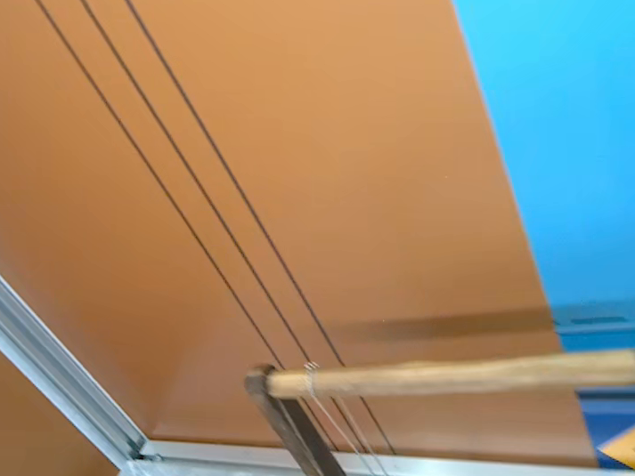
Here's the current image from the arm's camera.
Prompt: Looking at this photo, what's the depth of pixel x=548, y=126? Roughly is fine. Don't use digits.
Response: Three hundred sixty millimetres.

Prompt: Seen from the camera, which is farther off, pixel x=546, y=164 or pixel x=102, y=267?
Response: Pixel x=102, y=267.

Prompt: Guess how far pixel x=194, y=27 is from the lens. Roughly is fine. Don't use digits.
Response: Four hundred seven millimetres.

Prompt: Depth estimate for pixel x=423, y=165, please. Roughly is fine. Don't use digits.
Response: Four hundred seven millimetres.

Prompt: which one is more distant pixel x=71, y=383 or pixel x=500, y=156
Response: Pixel x=71, y=383.

